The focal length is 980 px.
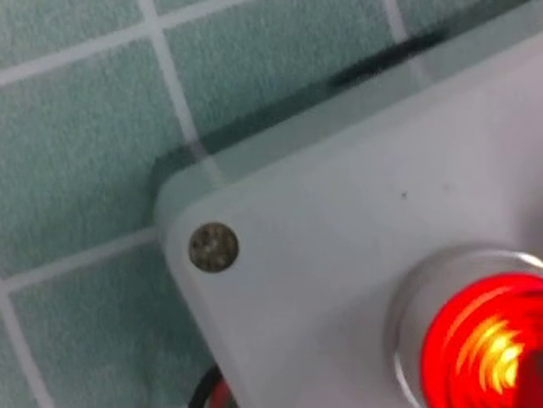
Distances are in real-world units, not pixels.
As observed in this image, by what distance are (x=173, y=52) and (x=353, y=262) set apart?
0.075 meters

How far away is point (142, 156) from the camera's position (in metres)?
0.195

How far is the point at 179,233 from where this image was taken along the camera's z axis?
134 mm

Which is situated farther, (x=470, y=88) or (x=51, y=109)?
(x=51, y=109)

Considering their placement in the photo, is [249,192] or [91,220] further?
[91,220]

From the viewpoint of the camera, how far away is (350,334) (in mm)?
138

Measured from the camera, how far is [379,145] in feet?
0.445

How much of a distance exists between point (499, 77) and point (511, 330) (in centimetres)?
3.6

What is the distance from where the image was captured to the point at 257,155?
0.461 feet

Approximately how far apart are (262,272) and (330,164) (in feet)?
0.057

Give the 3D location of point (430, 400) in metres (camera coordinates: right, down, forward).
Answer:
(0.020, 0.025, 0.127)

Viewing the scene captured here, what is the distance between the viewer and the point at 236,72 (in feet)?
0.641

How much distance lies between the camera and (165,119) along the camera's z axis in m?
0.195

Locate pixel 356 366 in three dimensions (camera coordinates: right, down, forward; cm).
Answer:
(1.2, 2.3, 13.9)

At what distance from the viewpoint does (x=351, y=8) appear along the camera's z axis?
0.197 meters

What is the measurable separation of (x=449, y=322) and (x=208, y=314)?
0.107ft

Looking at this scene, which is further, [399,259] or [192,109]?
[192,109]

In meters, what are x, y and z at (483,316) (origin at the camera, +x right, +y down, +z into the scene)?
(0.027, 0.014, 0.125)

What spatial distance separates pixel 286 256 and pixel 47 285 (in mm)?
77

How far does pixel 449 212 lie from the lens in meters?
0.137

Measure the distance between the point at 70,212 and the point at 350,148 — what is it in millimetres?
78
